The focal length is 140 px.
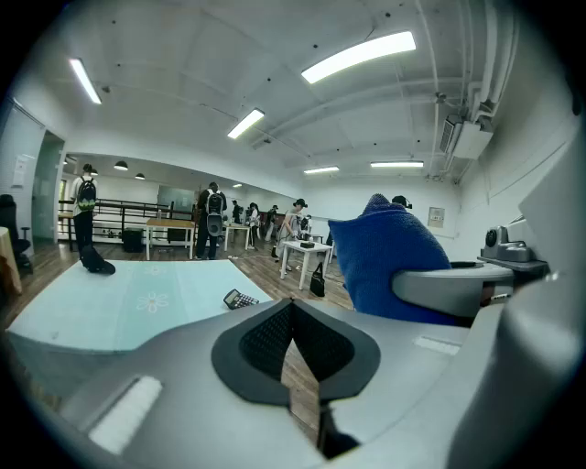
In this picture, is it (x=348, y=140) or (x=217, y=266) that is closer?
(x=217, y=266)

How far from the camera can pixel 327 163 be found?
4.322m

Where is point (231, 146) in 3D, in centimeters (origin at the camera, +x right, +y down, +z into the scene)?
(-181.8, -257.8, 356.4)

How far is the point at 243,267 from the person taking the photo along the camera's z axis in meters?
2.880

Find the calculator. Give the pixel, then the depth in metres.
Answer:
(241, 299), 0.588 metres

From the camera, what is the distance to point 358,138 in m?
2.832

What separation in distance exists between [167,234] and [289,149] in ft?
14.584

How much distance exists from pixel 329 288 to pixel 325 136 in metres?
3.599

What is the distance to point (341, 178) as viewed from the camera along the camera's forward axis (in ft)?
15.997

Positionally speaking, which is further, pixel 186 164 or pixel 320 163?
pixel 320 163

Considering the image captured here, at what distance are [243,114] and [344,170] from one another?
3.573m

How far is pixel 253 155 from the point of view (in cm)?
413.9

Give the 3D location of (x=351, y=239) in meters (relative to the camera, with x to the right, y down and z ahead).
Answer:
(0.063, 0.008, 0.139)

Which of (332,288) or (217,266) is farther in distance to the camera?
(332,288)

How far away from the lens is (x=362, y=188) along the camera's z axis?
14.376 ft

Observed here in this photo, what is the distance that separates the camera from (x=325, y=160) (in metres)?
4.209

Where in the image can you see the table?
(128, 297)

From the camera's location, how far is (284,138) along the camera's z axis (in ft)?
11.507

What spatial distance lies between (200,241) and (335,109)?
3.869 m
